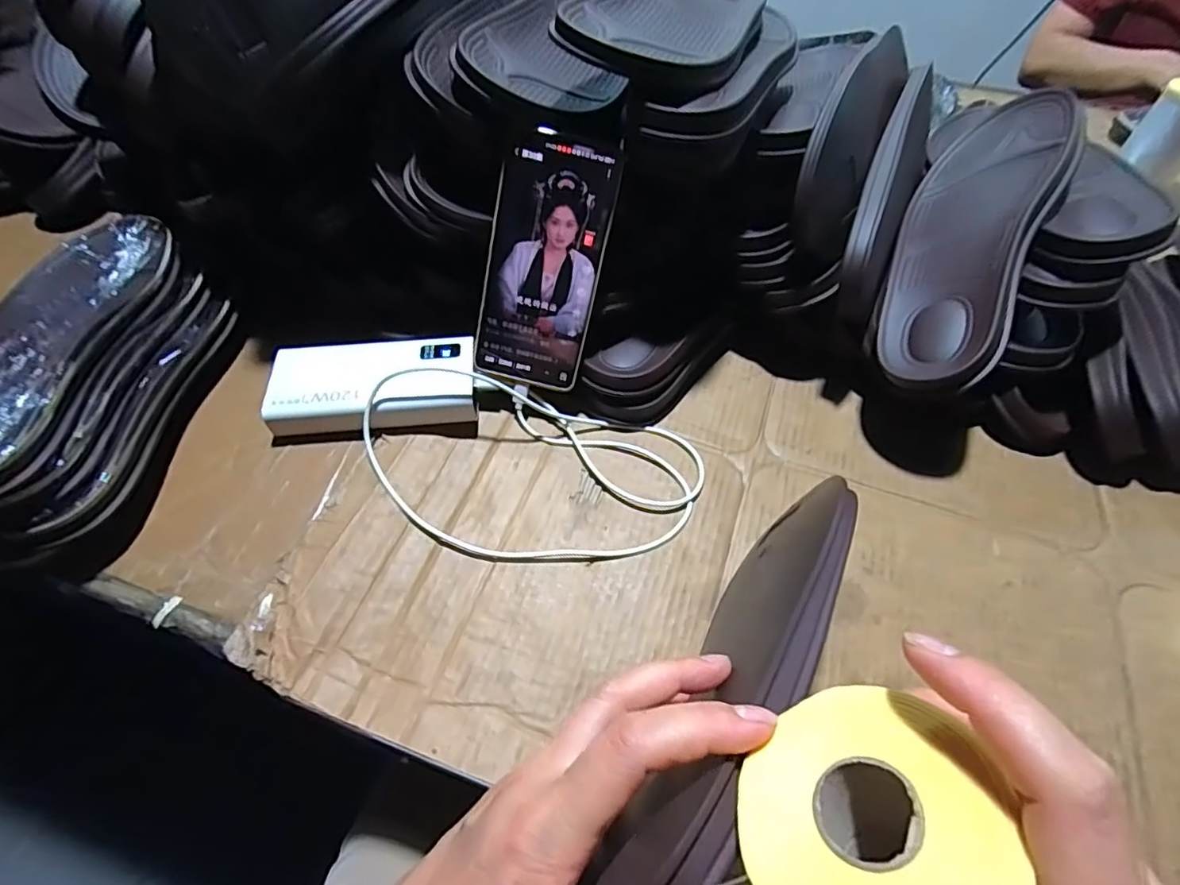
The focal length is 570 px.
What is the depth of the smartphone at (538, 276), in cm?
39.1
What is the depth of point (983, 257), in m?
0.404
